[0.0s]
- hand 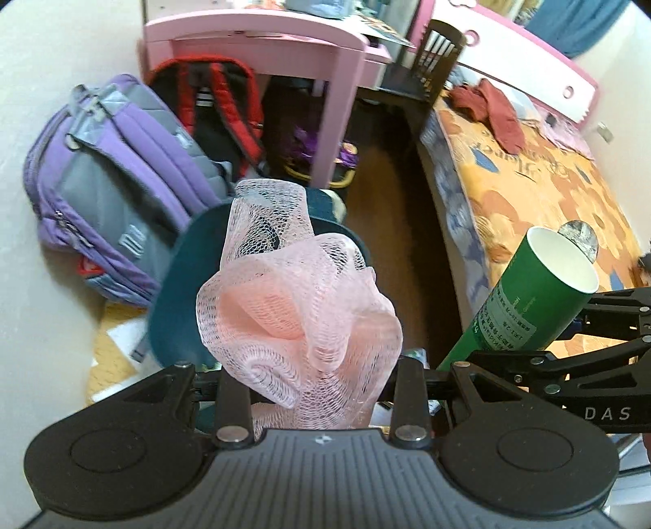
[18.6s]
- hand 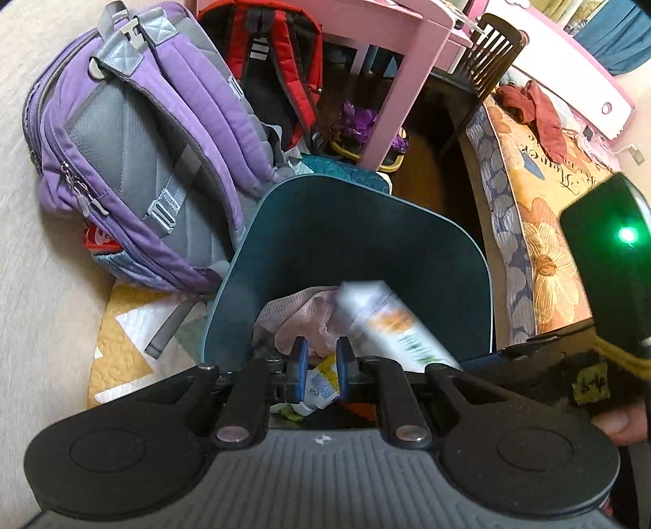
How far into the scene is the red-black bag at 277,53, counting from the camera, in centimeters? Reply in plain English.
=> Depth: 45.2 centimetres.
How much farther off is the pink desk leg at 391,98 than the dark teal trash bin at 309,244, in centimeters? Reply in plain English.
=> By about 23.0 centimetres.
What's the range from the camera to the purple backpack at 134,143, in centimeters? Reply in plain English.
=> Looks like 25.3 centimetres.
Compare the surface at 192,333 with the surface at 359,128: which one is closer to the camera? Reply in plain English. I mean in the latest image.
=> The surface at 192,333 is in front.
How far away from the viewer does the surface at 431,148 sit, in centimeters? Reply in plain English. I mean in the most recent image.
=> Close to 136.0 centimetres.
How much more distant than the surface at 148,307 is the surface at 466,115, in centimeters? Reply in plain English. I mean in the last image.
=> by 63.4 centimetres
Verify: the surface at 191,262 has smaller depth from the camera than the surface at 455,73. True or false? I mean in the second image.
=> True.
